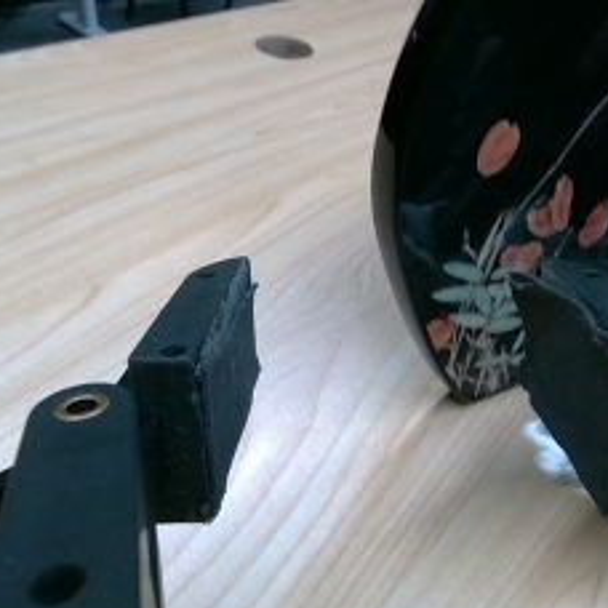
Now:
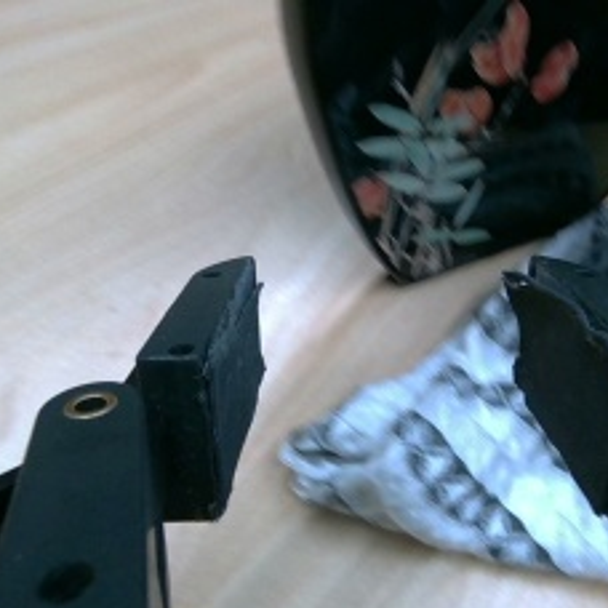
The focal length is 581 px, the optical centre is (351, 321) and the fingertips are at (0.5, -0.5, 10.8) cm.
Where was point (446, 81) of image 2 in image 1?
[506, 240]
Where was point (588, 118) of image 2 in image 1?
out of view
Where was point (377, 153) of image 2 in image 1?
[446, 298]
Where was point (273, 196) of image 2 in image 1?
[346, 321]
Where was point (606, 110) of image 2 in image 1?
out of view
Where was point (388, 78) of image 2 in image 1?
[460, 243]
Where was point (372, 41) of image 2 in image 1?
[450, 219]
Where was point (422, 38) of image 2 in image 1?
[488, 212]
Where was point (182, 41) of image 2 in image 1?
[263, 180]
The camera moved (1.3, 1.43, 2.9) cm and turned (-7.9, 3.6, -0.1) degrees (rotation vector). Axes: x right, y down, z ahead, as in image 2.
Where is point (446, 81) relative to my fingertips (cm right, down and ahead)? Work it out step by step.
In image 1: (506, 240)
Lens distortion: small
With the camera's turn undone = (506, 240) rotated by (7.9, -3.6, 0.1) degrees = (472, 158)
Parallax in y = 158 - 81 = 77 px
Pixels from centre = 158 - 321 = -163 px
Depth = (focal length × move down - pixels from centre × move ahead) / parallax = (581 × 1.43 - (-163) × 2.9) / 77 = (830.83 - (-472.7)) / 77 = 1303.53 / 77 = 16.9 cm
Right of the camera = (x - centre x) × depth / focal length = (446 - 351) × 16.9 / 581 = 2.8 cm
Down from the camera = (y - centre y) × depth / focal length = (81 - 321) × 16.9 / 581 = -7.0 cm
Offset = (right, down, depth) - fingertips = (2.8, -7.0, 16.9) - (0.5, -0.5, 10.8) = (2.3, -6.5, 6.1) cm
If I closed now, would that point be between the fingertips? no
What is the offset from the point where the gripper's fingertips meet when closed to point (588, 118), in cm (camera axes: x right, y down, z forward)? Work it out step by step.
In image 1: out of view, so can't triangulate
Depth ≈ 21.3 cm
Right of the camera = (x - centre x) × depth / focal length = (588 - 351) × 21.3 / 581 = 8.7 cm
Down from the camera = (y - centre y) × depth / focal length = (118 - 321) × 21.3 / 581 = -7.4 cm
Offset = (right, down, depth) - fingertips = (8.7, -7.4, 21.3) - (0.5, -0.5, 10.8) = (8.2, -6.9, 10.5) cm
If I closed now, would that point be between the fingertips? no
